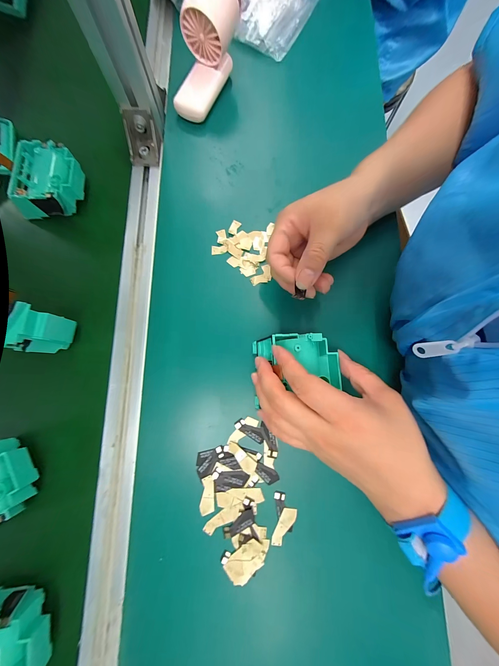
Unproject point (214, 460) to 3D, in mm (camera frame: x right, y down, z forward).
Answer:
(-36, 132, 241)

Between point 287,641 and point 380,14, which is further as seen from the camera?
point 380,14

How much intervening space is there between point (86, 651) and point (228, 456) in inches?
8.01

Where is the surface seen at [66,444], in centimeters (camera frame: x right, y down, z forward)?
(-21.2, 13.0, 26.7)

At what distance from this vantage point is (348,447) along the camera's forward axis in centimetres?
16.7

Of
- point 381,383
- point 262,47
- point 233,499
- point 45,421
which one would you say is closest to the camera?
point 381,383

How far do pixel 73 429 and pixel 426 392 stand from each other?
1.202 feet

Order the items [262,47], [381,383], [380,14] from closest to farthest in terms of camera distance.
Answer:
1. [381,383]
2. [262,47]
3. [380,14]

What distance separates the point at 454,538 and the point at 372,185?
27.7 centimetres

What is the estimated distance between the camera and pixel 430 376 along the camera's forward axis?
192 millimetres

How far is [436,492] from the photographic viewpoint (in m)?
0.165

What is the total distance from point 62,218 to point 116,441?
0.280 metres

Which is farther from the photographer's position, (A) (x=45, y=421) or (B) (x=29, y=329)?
(A) (x=45, y=421)

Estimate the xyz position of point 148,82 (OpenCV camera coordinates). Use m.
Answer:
(-0.116, -0.287, 0.267)

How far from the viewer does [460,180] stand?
197mm

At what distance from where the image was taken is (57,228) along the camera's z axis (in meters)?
0.290

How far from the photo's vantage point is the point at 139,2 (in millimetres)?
430

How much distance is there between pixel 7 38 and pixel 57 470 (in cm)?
62.6

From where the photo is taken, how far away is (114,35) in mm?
226

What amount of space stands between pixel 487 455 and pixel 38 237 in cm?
47.6

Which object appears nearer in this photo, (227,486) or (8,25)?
(227,486)

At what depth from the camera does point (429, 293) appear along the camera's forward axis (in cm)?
19.6

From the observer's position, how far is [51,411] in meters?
0.264
